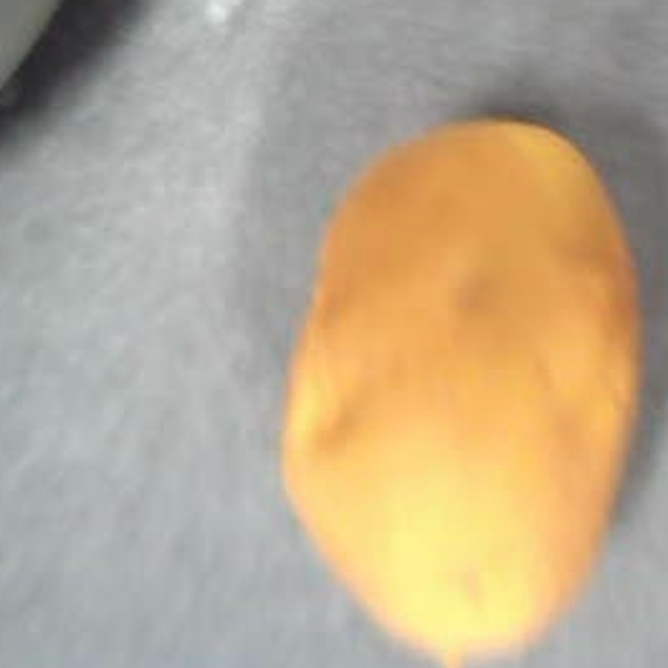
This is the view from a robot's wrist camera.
Physically, the potato at pixel column 464, row 385 is about 4 in in length.
In this image, the depth of the potato at pixel column 464, row 385 is roughly 7 in.
